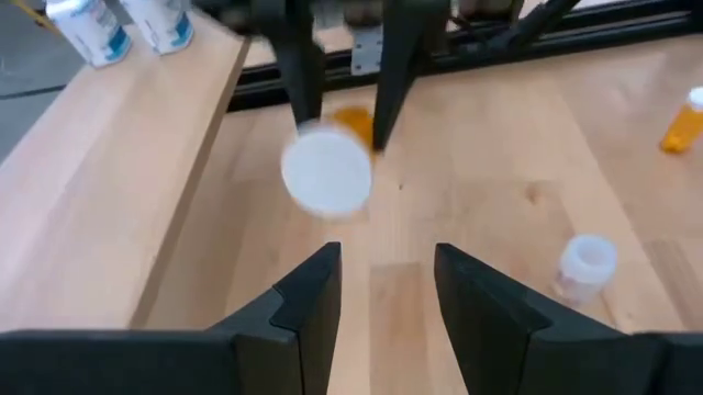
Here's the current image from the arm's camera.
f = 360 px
<question>From the orange bottle @ (674, 142) to the white cap @ (325, 164): what is the 3D move in camera-relative left/right, up/down and forward/back?</question>
<answer>Left by 0.318 m, then down by 0.038 m, then back by 0.164 m.</answer>
<question>Is the white cap @ (325, 164) narrow enough for a parallel gripper with a 0.03 m stroke? Return a boolean.</question>
<answer>False</answer>
